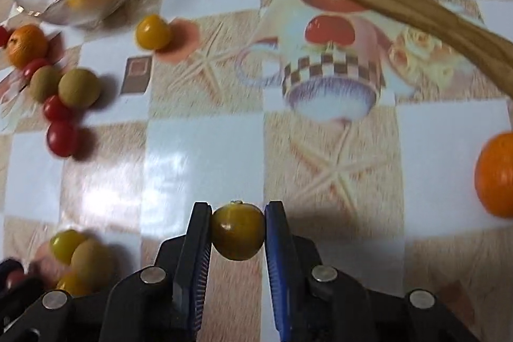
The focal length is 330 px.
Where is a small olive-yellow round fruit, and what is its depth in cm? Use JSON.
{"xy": [236, 222], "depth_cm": 10.6}
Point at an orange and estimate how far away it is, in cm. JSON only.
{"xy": [27, 43], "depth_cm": 20.3}
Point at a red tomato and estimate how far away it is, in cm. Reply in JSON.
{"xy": [63, 136], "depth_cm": 17.6}
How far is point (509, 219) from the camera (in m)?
0.112
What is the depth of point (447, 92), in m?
0.137
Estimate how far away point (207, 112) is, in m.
0.171
